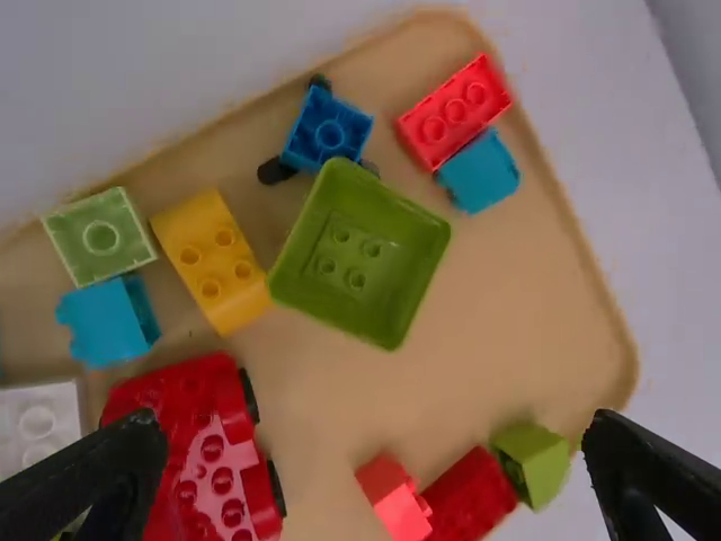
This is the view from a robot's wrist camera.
right or left: where does the red block at (x=444, y=123) have to go to get to the blue block at (x=108, y=316)?
A) right
B) left
B
The red block at (x=444, y=123) stays where it is. Does the yellow block at (x=201, y=239) need to be moved left or right to reach it?
A) right
B) left
A
Which vertical direction in the frame gets the blue block at (x=108, y=316) over to the red block at (x=444, y=123)?
A) down
B) up
B
In the picture, would the red block at (x=444, y=123) be moved right or left to get to the green block at (x=98, y=233)?
A) right
B) left
B
What vertical direction in the picture is the green block at (x=98, y=233) from the blue block at (x=108, y=316), up or down?
A) up
B) down
A
